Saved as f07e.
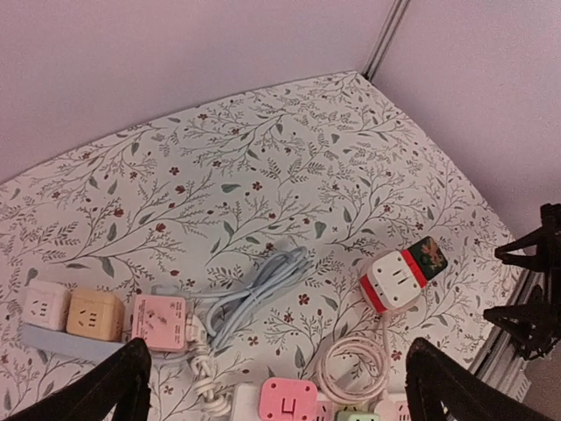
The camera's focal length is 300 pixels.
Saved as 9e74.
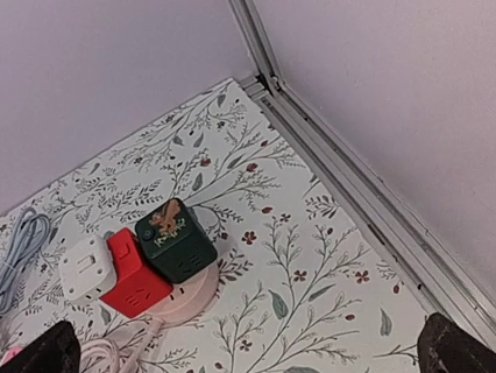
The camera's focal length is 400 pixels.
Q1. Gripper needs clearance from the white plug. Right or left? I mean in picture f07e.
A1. right

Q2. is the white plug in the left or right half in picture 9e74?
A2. left

